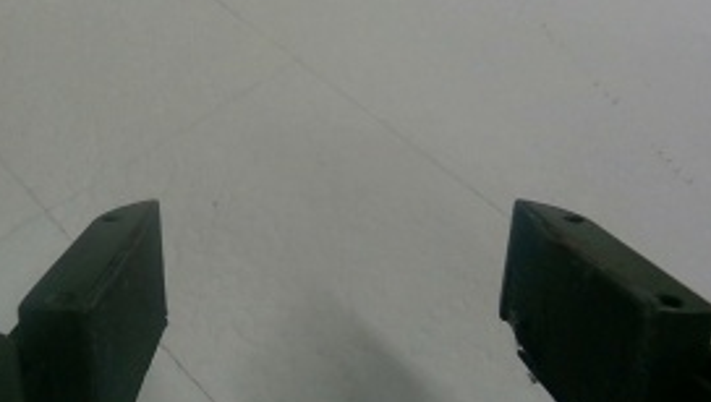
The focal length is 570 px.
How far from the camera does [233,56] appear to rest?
0.182 meters

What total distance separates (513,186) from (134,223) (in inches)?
4.67

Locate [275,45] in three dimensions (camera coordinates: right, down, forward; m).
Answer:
(-0.027, -0.052, 0.189)

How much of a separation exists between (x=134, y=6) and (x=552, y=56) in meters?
0.148

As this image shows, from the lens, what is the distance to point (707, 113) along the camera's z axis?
0.688ft

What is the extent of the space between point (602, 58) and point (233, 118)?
0.137 m

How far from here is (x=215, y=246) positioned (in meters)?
0.141

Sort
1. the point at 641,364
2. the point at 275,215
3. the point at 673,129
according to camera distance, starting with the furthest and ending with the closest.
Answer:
1. the point at 673,129
2. the point at 275,215
3. the point at 641,364

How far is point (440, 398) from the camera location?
0.428 ft

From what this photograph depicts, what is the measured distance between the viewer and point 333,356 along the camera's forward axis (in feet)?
0.429

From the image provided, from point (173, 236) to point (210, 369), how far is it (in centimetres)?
3.6

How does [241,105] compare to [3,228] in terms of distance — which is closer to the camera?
[3,228]

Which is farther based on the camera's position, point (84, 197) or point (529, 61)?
point (529, 61)

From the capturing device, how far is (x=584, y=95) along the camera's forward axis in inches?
8.00

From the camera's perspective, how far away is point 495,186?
0.171 m

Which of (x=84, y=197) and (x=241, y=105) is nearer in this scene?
(x=84, y=197)

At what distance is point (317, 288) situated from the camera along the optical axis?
5.50 inches

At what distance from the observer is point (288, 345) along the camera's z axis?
13.0 cm

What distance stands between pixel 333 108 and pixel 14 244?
0.321ft

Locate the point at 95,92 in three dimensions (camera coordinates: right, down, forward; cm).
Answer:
(-7.8, -3.3, 16.3)

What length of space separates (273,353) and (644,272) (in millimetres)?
79

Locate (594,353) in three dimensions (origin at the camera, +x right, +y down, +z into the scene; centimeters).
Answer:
(3.2, 2.1, 8.0)

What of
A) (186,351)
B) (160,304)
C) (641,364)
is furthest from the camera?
(186,351)
